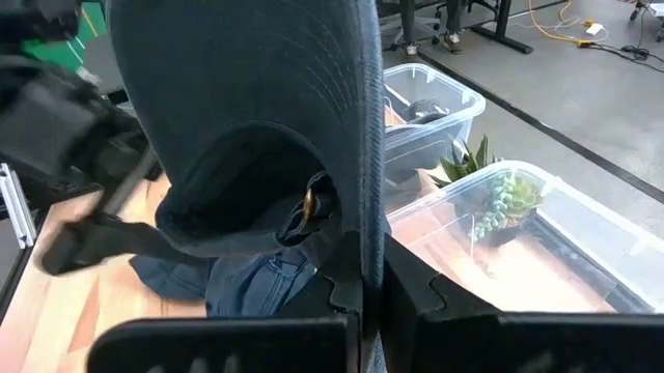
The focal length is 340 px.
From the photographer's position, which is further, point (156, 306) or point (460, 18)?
point (460, 18)

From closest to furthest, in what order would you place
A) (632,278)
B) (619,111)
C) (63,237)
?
(63,237) < (632,278) < (619,111)

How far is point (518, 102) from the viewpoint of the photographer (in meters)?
2.331

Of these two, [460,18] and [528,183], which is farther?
[460,18]

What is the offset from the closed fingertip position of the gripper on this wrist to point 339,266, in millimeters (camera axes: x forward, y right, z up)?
(-32, -10, 0)

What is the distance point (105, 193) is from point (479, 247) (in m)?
0.402

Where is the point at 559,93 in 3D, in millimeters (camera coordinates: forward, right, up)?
(2338, 1557, 655)

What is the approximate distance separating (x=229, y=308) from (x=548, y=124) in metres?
2.307

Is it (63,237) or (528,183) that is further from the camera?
(528,183)

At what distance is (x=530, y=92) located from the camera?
239.8cm

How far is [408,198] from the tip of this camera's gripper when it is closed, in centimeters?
42.6

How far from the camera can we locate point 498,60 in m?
2.829

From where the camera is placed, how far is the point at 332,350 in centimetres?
3.5

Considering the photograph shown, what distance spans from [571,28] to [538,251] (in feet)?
11.866

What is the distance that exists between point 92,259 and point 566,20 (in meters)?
4.203

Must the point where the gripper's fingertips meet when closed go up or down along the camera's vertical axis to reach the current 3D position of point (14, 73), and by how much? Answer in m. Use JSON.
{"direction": "up", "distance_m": 0.088}

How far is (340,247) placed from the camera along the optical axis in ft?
0.298

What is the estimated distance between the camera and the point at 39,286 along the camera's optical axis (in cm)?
50.5

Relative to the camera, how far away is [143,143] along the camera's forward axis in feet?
0.813

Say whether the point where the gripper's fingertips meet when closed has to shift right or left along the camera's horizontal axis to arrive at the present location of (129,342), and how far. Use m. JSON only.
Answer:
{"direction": "left", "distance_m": 0.032}

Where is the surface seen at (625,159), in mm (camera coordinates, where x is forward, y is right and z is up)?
(1794, 1550, 150)

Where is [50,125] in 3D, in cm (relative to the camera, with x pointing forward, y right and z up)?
(19.1, -16.6, 3.5)

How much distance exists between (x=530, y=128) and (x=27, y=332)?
2.375m

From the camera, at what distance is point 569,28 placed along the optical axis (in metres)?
3.098

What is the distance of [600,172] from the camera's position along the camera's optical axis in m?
1.749

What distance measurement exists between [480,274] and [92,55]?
137.6 centimetres

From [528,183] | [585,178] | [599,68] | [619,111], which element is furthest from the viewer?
[599,68]
